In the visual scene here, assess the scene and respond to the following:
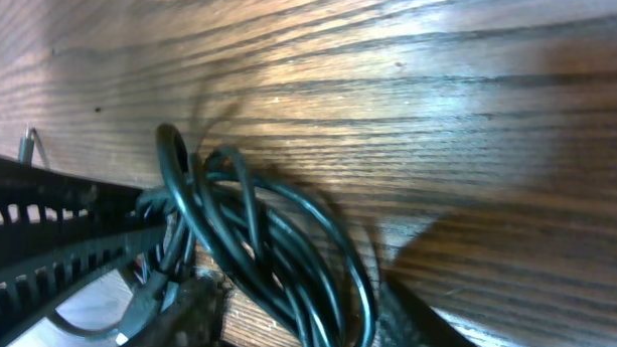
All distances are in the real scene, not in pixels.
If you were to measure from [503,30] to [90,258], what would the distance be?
145 mm

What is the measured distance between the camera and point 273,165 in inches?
4.41

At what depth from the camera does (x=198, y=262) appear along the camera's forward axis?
0.152 m

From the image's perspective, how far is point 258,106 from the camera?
4.27 inches

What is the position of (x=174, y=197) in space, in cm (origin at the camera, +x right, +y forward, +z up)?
(-3.7, 9.0, -0.7)

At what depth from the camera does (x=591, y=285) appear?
73 mm

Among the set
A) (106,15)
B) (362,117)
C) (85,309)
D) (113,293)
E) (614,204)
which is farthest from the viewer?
(85,309)

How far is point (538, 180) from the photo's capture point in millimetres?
72

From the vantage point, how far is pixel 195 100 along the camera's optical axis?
12.4 centimetres

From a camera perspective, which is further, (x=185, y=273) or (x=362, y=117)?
(x=185, y=273)

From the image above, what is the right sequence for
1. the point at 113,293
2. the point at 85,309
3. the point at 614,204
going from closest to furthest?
the point at 614,204 → the point at 113,293 → the point at 85,309

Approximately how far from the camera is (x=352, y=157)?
0.095m

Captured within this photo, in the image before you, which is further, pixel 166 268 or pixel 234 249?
pixel 166 268

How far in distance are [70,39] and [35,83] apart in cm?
6.0

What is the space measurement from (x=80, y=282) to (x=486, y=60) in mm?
144

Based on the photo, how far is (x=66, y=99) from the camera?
0.586 ft

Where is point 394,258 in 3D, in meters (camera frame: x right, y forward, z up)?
(0.026, 0.098, -0.026)

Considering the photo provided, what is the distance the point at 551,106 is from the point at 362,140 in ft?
0.142

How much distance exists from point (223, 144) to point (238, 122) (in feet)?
0.039

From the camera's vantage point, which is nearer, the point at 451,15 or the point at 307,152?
the point at 451,15

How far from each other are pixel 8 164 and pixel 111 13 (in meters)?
0.075

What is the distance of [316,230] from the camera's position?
10.9 centimetres

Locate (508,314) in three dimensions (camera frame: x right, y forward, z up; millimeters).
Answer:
(52, 84, -36)
